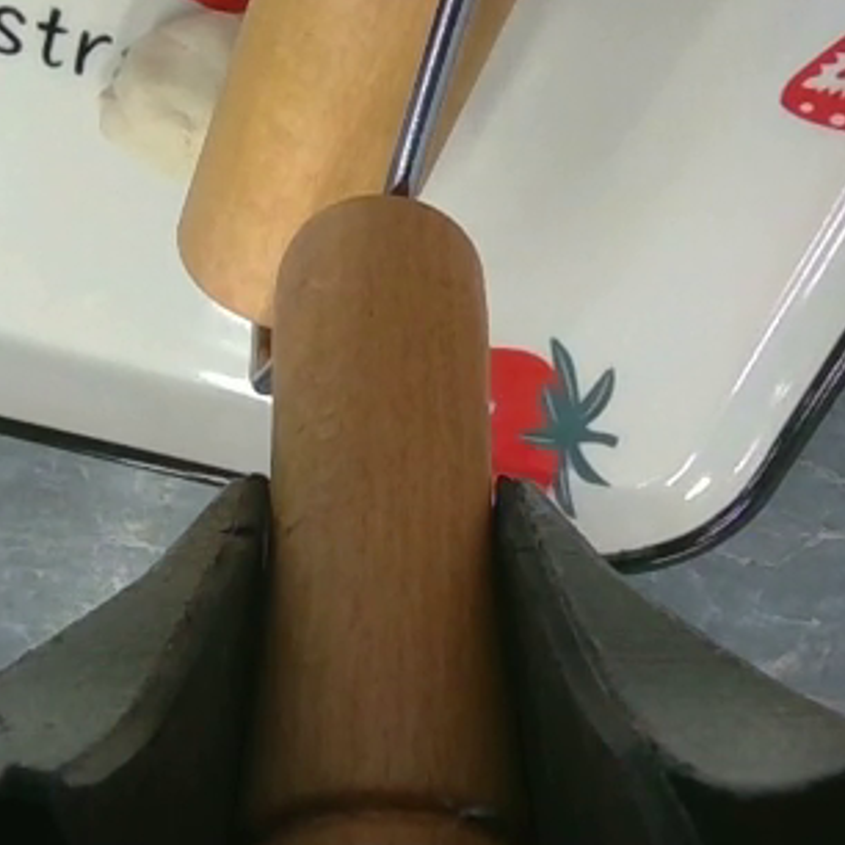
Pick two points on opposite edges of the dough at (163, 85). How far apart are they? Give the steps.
Actual size ≈ 3.5 cm
Endpoints: (138, 158), (188, 15)
Size in the image = √((188 - 138)² + (158 - 15)²) = 151 px
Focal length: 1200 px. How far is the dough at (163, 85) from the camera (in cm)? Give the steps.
Distance = focal length · actual size / size in the image = 1200 · 3.5 / 151 = 27.8 cm
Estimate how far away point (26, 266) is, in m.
0.306
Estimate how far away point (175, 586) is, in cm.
10.6
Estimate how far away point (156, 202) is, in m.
0.298
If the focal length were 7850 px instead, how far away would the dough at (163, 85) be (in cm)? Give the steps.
Distance = focal length · actual size / size in the image = 7850 · 3.5 / 151 = 182.0 cm
